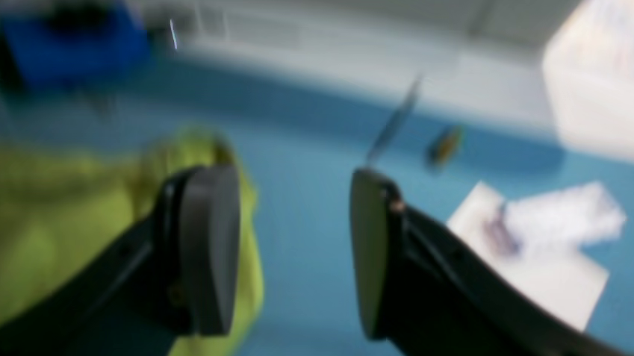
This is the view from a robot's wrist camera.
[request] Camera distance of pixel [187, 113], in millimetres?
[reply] 398
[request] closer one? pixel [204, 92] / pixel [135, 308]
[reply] pixel [135, 308]
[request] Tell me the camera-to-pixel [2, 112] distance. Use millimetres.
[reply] 359
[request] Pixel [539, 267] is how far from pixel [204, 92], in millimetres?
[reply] 359
